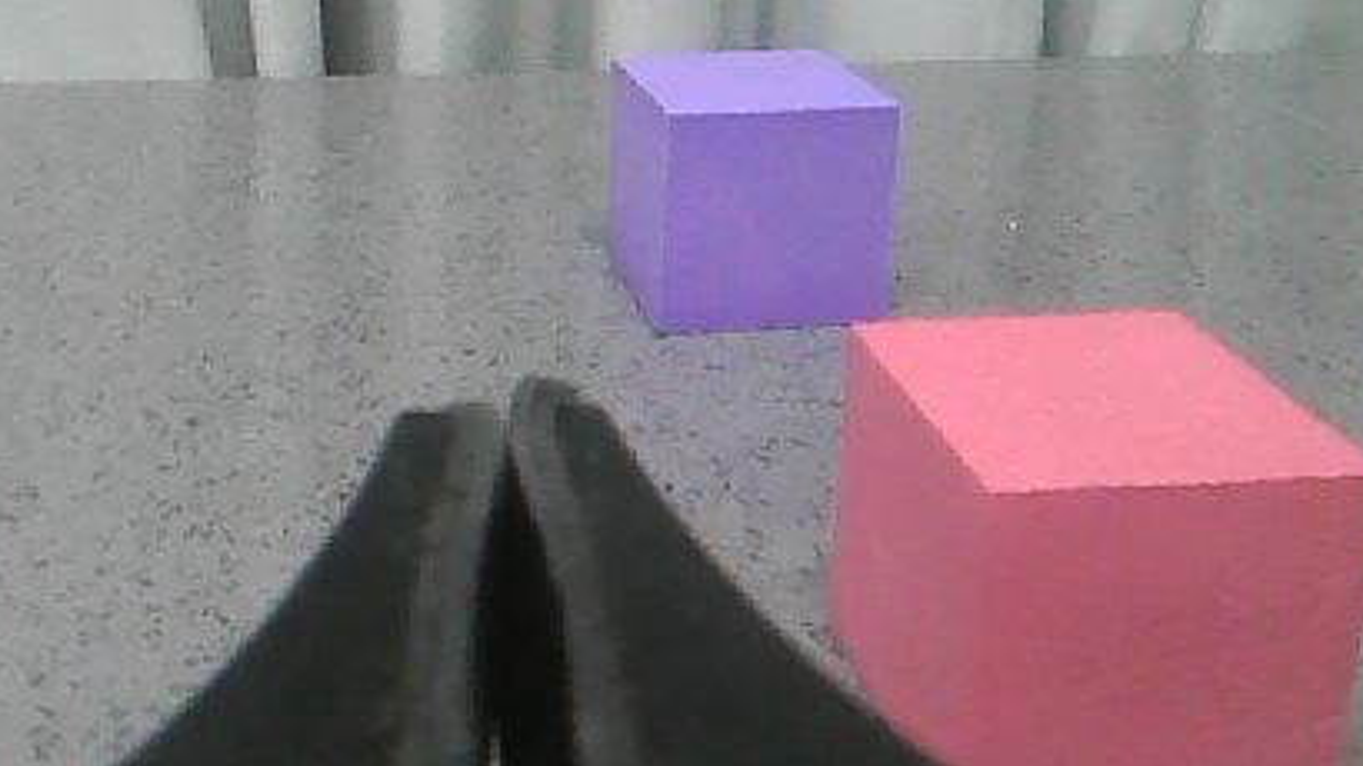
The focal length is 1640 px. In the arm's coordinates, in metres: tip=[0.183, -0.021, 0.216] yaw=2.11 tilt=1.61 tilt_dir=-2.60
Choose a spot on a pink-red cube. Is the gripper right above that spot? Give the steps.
Pink-red cube: at (1104, 541)
Where the gripper would land: (489, 609)
Offset right in the picture ≈ 0.090 m
Offset up in the picture ≈ 0.104 m
Picture right, in the arm's axes = (cos(yaw), sin(yaw)) = (cos(2.11), sin(2.11)) = (-0.513, 0.858)
Picture up, in the arm's axes = (-sin(yaw), cos(yaw)) = (-0.858, -0.513)
Move = offset right * picture right + offset up * picture up = 0.090 * (-0.513, 0.858) + 0.104 * (-0.858, -0.513) = (-0.135, 0.024) m
Goal = tip + move = (0.183, -0.021) + (-0.135, 0.024) = (0.048, 0.003) m
Length of the move = sqrt((-0.135)^2 + 0.024^2) = 0.137 m
Lined up (within 0.02 m)? 0.137 >= 0.02, so no
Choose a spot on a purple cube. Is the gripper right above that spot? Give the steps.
Purple cube: at (754, 158)
Where the gripper would land: (489, 609)
Offset right in the picture ≈ 0.071 m
Offset up in the picture ≈ 0.288 m
Picture right, in the arm's axes = (cos(yaw), sin(yaw)) = (cos(2.11), sin(2.11)) = (-0.513, 0.858)
Picture up, in the arm's axes = (-sin(yaw), cos(yaw)) = (-0.858, -0.513)
Move = offset right * picture right + offset up * picture up = 0.071 * (-0.513, 0.858) + 0.288 * (-0.858, -0.513) = (-0.284, -0.087) m
Goal = tip + move = (0.183, -0.021) + (-0.284, -0.087) = (-0.101, -0.108) m
Length of the move = sqrt((-0.284)^2 + (-0.087)^2) = 0.297 m
Lined up (within 0.02 m)? 0.297 >= 0.02, so no
